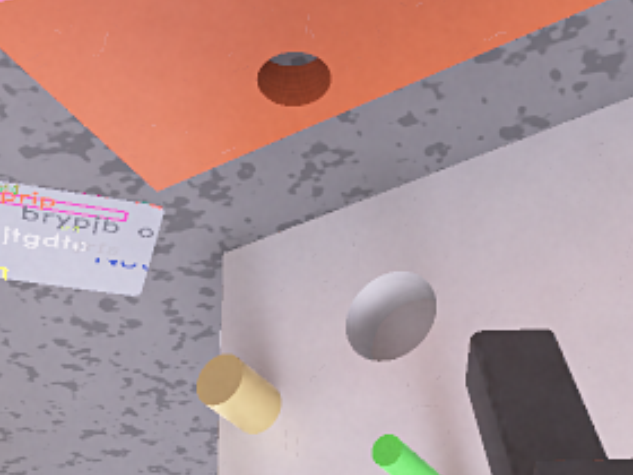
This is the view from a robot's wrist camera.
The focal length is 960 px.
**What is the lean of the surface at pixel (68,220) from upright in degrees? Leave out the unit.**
90

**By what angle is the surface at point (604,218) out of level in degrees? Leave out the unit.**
90

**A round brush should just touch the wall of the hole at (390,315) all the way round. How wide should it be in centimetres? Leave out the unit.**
3.0

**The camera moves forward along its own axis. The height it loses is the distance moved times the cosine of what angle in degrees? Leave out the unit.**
53

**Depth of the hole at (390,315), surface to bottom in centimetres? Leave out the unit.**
1.8

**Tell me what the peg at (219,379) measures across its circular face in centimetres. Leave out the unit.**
1.6

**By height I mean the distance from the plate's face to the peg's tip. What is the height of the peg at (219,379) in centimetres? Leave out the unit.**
2.1

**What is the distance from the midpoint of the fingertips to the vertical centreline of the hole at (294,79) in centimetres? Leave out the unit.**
5.0

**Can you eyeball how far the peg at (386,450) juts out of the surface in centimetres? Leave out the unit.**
4.4

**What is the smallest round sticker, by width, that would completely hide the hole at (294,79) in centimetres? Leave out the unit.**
2.0

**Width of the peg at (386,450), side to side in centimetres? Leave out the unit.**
0.7

